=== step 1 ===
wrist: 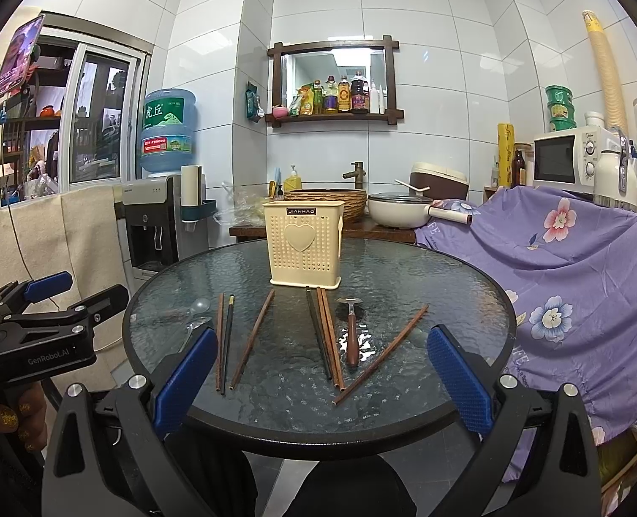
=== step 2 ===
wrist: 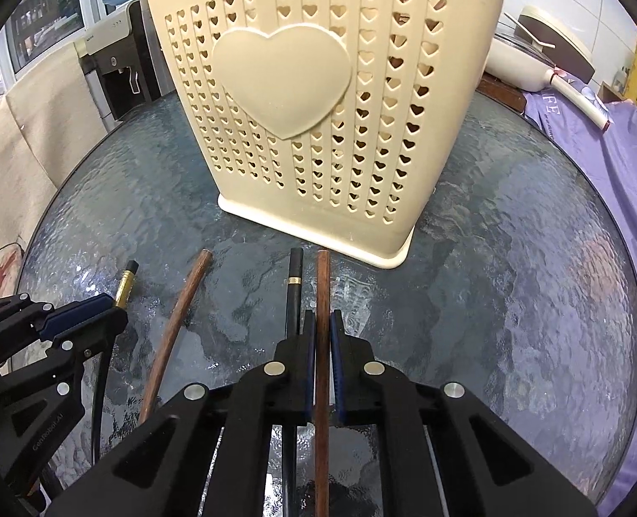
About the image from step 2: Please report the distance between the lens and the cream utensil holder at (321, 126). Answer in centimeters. ~9.0 cm.
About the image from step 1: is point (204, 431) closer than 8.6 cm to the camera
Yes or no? No.
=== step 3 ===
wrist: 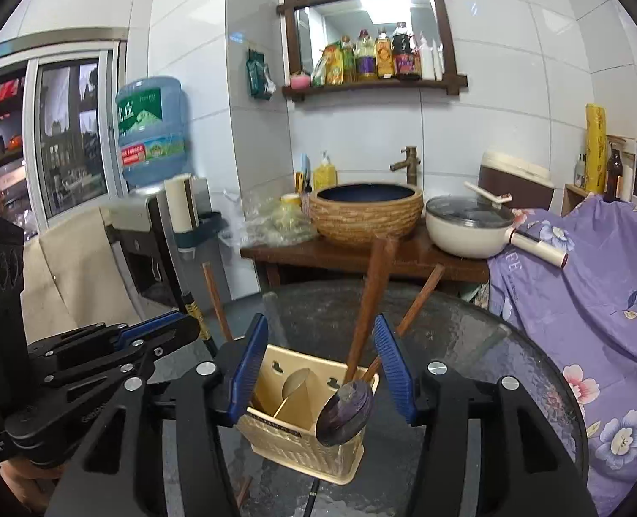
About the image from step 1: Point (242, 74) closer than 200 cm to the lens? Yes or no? Yes.
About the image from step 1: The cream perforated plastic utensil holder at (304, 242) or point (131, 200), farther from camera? Point (131, 200).
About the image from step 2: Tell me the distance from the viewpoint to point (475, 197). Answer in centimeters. ~18.4 cm.
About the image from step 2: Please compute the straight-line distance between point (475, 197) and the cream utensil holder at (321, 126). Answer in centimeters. ~16.0 cm.
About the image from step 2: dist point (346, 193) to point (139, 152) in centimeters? ~26.7 cm.
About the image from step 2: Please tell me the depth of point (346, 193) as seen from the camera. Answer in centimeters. ~11.6 cm.
